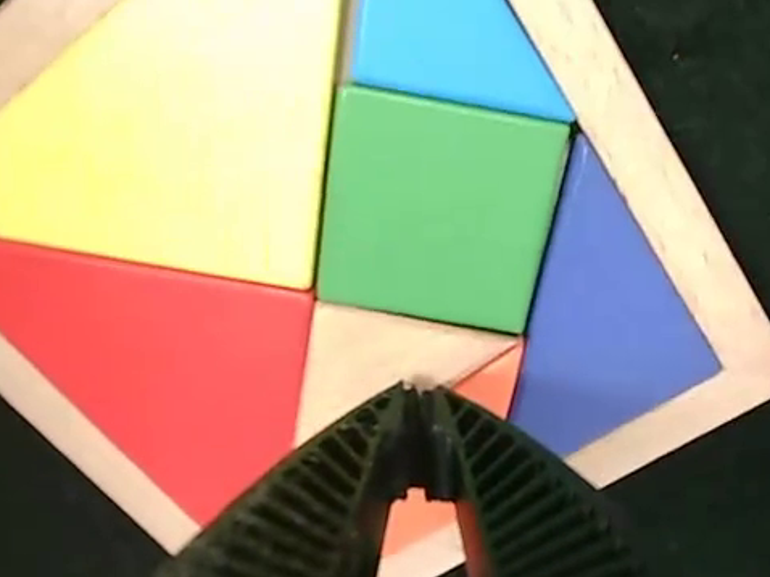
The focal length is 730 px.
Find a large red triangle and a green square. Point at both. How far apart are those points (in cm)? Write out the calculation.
Large red triangle: at (182, 363), depth ≈ 13.1 cm
Green square: at (440, 189), depth ≈ 11.6 cm
Difference across the image ≈ 5.4 cm
Depth difference = 13.1 - 11.6 = 1.5 cm
Total distance = √(difference across the image² + depth difference²) = √(5.4² + 1.5²) = 5.6 cm
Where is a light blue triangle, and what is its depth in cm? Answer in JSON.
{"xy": [440, 36], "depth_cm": 11.0}
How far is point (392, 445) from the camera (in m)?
0.116
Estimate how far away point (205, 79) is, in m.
0.112
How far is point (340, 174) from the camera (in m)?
0.116
